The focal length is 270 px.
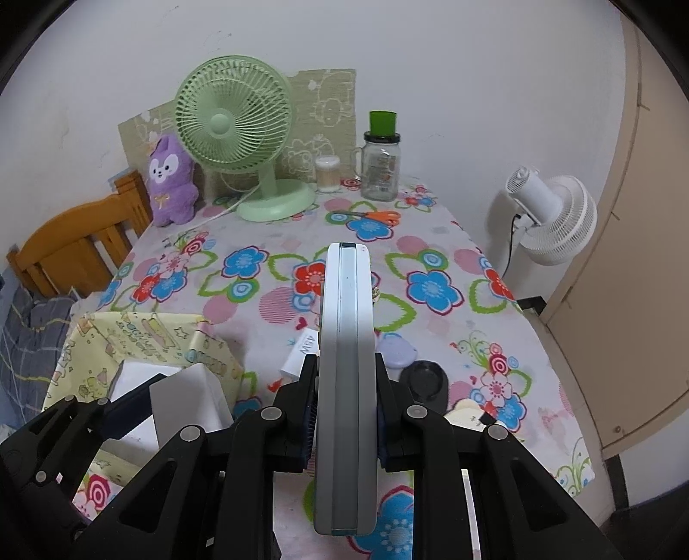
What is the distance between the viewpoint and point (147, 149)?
452mm

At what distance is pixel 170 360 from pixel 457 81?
776 millimetres

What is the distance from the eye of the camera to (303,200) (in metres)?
0.510

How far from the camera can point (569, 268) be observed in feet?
3.010

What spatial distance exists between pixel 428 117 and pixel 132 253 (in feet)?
2.494

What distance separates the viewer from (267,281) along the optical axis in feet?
1.204

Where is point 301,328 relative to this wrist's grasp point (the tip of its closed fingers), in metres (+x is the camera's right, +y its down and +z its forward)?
(-0.049, 0.002, 0.179)

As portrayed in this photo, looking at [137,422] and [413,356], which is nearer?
[137,422]

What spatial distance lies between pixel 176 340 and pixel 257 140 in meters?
0.308

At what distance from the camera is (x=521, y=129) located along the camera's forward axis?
52.3 cm

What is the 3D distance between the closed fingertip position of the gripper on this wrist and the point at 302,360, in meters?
0.131

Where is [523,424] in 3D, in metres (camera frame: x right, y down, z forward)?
(0.192, 0.138, 0.207)

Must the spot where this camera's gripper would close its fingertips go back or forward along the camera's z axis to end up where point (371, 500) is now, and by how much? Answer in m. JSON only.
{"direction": "back", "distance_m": 0.066}

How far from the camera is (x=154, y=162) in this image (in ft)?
1.420

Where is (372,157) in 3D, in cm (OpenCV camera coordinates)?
(5.9, -26.8, 46.4)

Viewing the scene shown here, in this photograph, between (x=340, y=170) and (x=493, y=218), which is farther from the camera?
(x=493, y=218)

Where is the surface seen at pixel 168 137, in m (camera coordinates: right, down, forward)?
(-0.403, -0.364, 0.435)

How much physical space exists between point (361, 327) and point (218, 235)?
0.457m

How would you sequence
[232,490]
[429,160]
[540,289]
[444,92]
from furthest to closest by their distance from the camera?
[540,289] > [429,160] > [444,92] > [232,490]

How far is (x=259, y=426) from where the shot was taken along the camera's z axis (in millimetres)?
71

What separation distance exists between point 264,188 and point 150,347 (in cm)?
39.0

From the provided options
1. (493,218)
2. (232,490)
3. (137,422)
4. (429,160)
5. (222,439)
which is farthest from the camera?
(493,218)

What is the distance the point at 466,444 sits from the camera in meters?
0.066

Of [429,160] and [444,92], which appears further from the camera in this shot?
[429,160]

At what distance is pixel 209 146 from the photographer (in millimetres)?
339

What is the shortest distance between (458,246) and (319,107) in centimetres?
42.5

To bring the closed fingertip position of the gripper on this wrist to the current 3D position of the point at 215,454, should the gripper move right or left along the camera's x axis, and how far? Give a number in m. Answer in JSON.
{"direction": "left", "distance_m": 0.040}
